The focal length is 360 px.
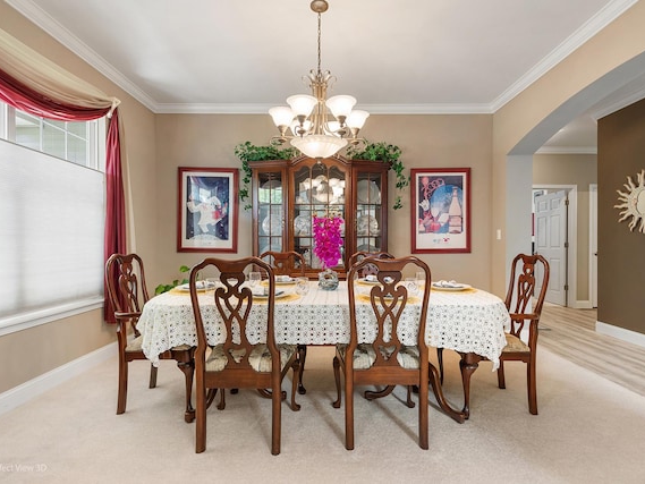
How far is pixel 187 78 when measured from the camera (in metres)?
3.62

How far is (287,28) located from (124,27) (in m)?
1.22

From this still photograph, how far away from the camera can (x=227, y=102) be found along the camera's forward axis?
4222 millimetres

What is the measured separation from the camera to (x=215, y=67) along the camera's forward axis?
3.37 metres

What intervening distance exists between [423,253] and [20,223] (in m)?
3.73

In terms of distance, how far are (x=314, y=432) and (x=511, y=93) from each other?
3.81m

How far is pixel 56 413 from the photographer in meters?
2.32

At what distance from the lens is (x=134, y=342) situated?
2.28m

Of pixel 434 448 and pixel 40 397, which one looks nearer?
pixel 434 448

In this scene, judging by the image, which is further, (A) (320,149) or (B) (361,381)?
(A) (320,149)

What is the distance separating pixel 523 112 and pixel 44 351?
15.4 ft

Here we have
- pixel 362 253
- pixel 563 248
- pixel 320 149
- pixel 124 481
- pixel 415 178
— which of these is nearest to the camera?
pixel 124 481

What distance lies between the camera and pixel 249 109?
4.30 meters

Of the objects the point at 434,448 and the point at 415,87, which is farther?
the point at 415,87

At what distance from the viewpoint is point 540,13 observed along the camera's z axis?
253 cm

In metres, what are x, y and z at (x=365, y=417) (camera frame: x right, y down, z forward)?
(0.26, 1.06, 2.19)

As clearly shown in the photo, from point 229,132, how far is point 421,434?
12.3 feet

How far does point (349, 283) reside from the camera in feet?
5.73

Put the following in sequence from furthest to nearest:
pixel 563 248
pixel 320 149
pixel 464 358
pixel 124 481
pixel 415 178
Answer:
pixel 563 248 → pixel 415 178 → pixel 320 149 → pixel 464 358 → pixel 124 481

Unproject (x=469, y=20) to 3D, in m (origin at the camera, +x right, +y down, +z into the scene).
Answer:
(1.07, -1.61, 2.61)

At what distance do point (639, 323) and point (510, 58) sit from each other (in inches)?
118

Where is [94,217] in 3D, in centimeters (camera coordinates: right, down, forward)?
(-201, -22, 327)

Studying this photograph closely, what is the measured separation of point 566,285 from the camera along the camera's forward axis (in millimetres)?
5946
